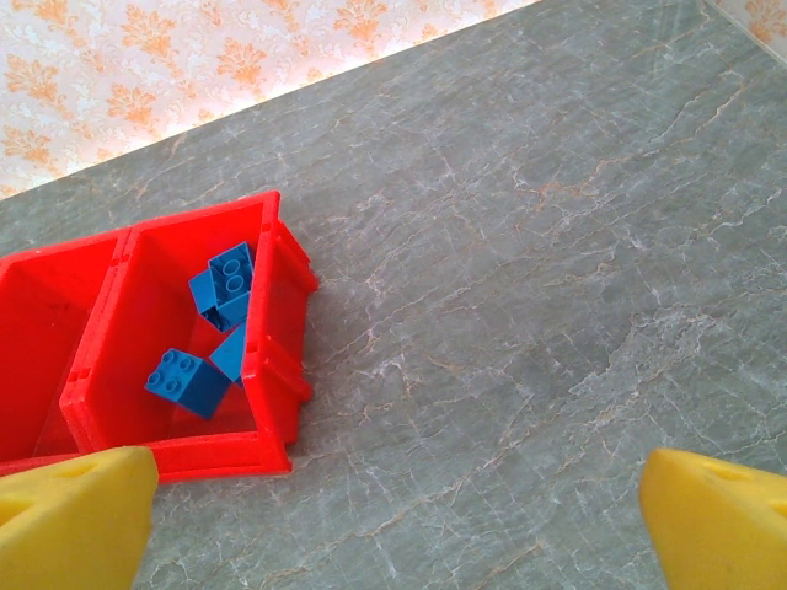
gripper has to go left to reach the blue brick at (185, 380)?
Answer:
Yes
Euclidean distance, fingertips → the red tray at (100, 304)? Reply in plain English.
Answer:
Close to 12.0 in.
Forward gap along the approach axis between gripper tips and the blue brick at (185, 380)? Reply in plain English.
Answer:
7.5 in along the approach axis.
